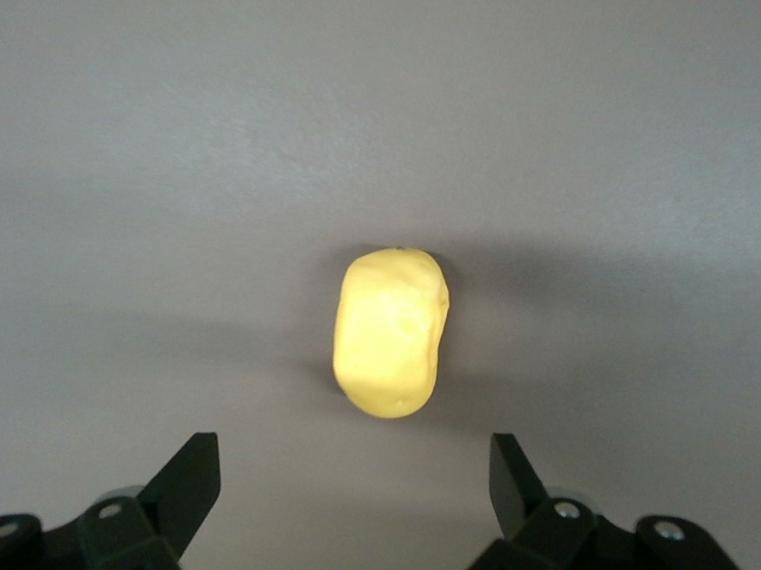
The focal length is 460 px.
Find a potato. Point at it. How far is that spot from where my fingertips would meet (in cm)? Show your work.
Where the fingertips would meet: at (355, 464), depth ≈ 16.4 cm
Potato: at (395, 293), depth ≈ 22.3 cm
Forward = object depth - fingertip depth = 22.3 - 16.4 = 5.9 cm
Right of the fingertips ≈ 1.6 cm
Down from the fingertips ≈ -6.0 cm
Straight-line distance = √(forward² + right² + down²) = √(5.9² + 1.6² + (-6.0)²) = 8.6 cm
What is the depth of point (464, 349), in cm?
27.0
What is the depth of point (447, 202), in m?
0.26
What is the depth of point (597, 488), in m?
0.28
